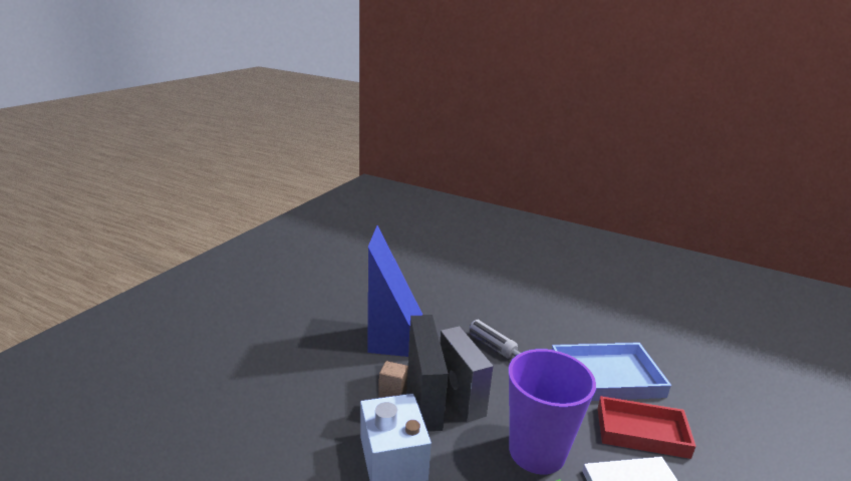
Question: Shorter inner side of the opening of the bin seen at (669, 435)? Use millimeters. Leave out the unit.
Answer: 44

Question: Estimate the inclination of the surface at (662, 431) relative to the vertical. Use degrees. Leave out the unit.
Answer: 90

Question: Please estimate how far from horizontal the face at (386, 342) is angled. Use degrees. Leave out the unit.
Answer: 90

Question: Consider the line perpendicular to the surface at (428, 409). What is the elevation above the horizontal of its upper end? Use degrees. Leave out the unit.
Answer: 0

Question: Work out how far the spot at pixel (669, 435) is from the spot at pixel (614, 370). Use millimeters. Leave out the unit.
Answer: 102

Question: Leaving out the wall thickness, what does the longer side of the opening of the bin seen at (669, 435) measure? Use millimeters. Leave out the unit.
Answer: 78

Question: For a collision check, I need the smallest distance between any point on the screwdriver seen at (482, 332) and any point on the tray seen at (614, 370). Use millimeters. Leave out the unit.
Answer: 7

